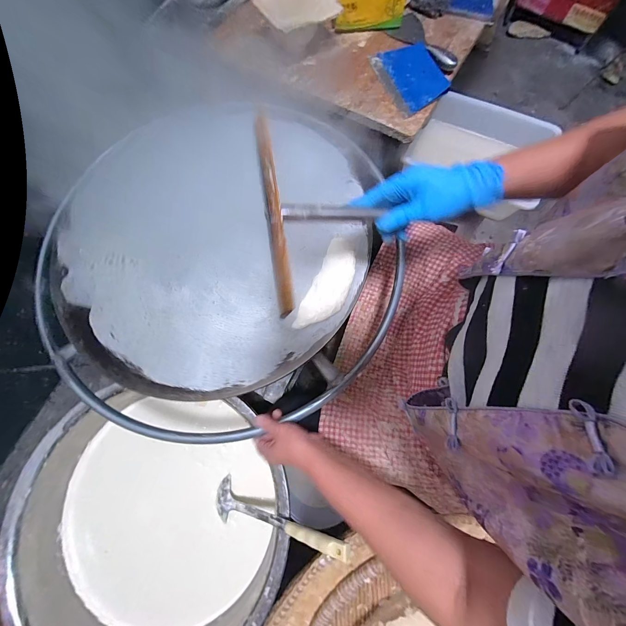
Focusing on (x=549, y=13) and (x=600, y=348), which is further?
(x=549, y=13)

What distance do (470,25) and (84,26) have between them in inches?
51.13

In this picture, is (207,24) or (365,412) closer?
(365,412)

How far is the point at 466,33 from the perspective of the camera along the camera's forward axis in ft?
2.099

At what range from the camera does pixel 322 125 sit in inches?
23.62

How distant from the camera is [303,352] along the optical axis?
432 millimetres

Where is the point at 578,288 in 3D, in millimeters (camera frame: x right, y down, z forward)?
(188, -18, 192)

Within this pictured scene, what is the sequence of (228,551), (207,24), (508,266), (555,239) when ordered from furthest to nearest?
(207,24) → (228,551) → (508,266) → (555,239)

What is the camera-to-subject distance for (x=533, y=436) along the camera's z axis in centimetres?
18.1

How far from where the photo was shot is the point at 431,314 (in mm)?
485

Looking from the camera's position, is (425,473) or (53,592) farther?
(53,592)

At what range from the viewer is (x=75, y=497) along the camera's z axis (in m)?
0.583

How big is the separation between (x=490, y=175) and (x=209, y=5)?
0.908 metres

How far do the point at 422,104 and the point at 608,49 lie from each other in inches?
59.96

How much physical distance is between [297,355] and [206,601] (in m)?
0.567

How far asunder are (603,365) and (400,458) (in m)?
0.336

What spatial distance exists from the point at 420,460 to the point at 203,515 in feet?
1.641

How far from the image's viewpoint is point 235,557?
57.4 cm

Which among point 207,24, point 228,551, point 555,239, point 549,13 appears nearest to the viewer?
point 555,239

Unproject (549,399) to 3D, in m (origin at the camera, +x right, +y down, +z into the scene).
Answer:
(0.164, 0.060, 0.188)

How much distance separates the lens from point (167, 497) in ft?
1.977

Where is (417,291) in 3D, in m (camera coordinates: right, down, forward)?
(0.218, -0.044, 0.566)

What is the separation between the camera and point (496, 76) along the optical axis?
1.450 metres
